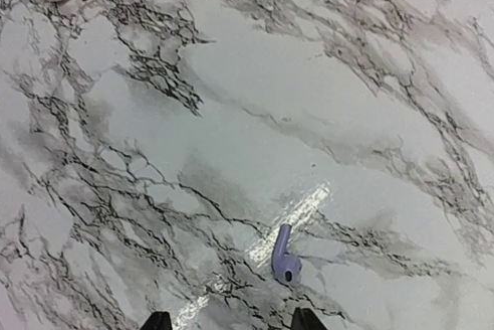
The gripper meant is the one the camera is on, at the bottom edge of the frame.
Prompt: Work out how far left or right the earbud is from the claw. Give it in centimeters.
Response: right by 3.0cm

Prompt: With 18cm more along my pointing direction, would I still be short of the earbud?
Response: no

